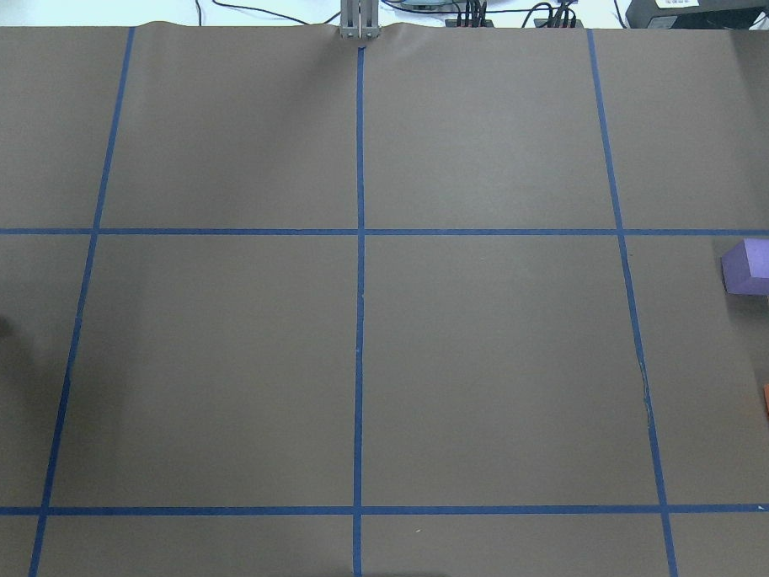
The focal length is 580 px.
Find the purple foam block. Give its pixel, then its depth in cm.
(754, 266), 82.2 cm
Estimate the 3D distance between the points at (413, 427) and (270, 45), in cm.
70.5
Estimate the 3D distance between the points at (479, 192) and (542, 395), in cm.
33.2
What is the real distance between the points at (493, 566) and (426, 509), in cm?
10.7
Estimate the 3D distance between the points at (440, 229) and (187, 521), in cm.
54.4
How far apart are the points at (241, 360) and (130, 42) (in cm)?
61.9
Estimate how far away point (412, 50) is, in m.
1.028
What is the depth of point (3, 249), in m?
0.887
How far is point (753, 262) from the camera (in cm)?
82.4
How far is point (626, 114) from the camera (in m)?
0.983
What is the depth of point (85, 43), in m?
1.024
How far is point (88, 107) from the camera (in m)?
0.979
